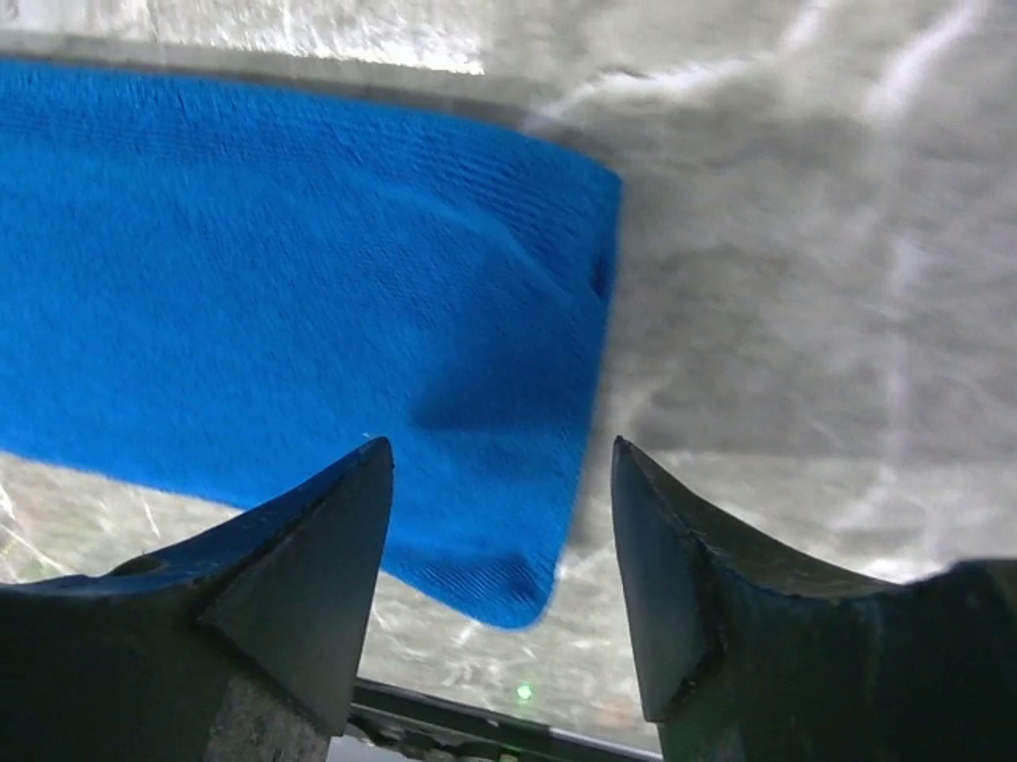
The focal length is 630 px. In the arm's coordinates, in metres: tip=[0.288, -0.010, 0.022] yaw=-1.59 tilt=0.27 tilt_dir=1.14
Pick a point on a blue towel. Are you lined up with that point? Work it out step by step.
Blue towel: pixel (259, 278)
Spot straight below the gripper: (506, 433)
Error right in the picture: about -0.057 m
Error up in the picture: about 0.037 m
Picture right, in the arm's axes = (cos(yaw), sin(yaw)) = (cos(-1.59), sin(-1.59)) = (-0.019, -1.000)
Picture up, in the arm's axes = (-sin(yaw), cos(yaw)) = (1.000, -0.019)
Move = error right * picture right + error up * picture up = -0.057 * (-0.019, -1.000) + 0.037 * (1.000, -0.019) = (0.038, 0.056) m
New position = tip + move = (0.288, -0.010) + (0.038, 0.056) = (0.326, 0.046) m
Distance to move = sqrt(0.038^2 + 0.056^2) = 0.068 m
Lined up (within 0.02 m)? 0.068 >= 0.02, so no
